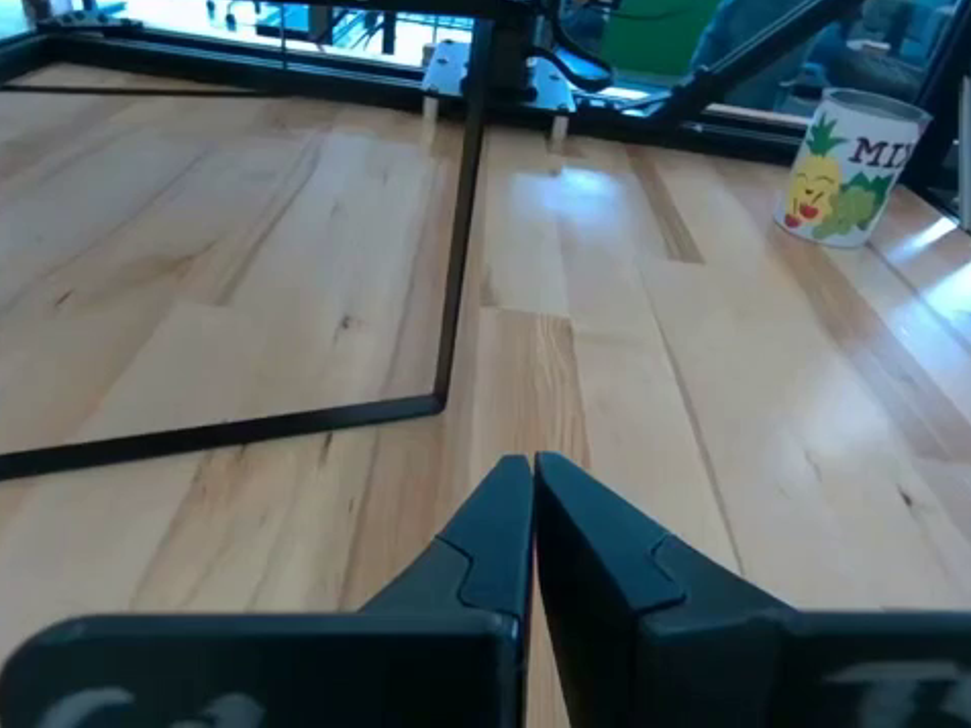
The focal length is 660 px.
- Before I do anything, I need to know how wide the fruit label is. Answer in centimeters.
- 6.1 centimeters.
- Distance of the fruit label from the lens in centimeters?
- 40.2 centimeters.
